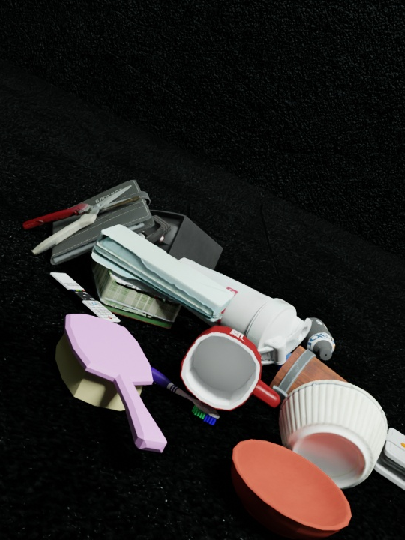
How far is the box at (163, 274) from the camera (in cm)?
94.0
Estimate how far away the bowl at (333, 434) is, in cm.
72.4
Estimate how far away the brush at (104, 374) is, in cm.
69.3
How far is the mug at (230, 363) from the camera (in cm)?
78.7
